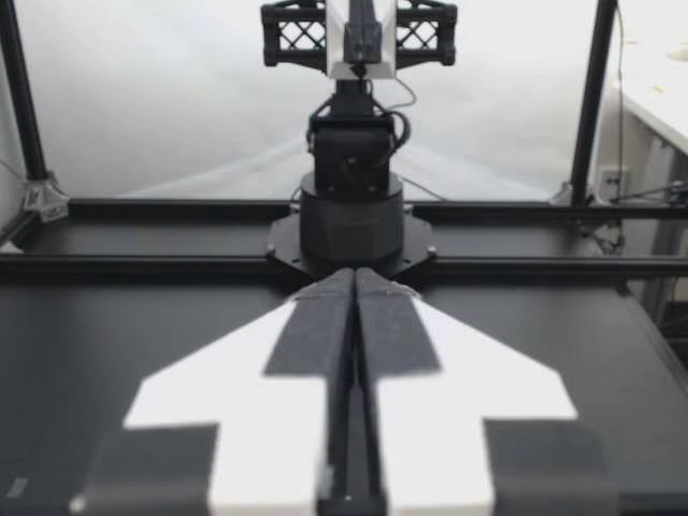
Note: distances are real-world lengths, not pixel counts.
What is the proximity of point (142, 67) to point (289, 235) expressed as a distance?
338 millimetres

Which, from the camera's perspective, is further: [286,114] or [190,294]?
[286,114]

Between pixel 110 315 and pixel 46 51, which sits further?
pixel 46 51

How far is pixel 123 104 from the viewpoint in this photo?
37.75 inches

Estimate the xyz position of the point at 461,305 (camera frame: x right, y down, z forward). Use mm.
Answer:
(101, 54, 722)

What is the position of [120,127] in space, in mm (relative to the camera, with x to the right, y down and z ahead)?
(-347, -181, 974)

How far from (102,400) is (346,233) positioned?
0.298 metres

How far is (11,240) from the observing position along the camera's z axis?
0.837 metres

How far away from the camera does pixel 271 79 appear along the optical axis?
3.124 ft

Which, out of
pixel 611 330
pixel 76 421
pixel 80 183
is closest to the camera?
pixel 76 421

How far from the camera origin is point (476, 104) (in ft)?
3.124

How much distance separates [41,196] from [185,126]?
21.4cm

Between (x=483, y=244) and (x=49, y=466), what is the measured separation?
53.4 cm

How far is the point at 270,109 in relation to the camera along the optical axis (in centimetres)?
97.2

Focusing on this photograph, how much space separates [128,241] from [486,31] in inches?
21.09

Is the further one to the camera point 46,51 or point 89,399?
point 46,51

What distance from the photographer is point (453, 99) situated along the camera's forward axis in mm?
952

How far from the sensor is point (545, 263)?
2.546 feet

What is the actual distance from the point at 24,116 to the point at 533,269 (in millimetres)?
661

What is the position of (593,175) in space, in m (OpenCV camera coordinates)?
(0.314, -0.108, 0.944)

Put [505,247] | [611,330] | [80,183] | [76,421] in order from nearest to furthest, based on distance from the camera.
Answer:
1. [76,421]
2. [611,330]
3. [505,247]
4. [80,183]

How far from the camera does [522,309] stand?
2.350 feet

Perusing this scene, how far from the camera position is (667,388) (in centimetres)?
59.7
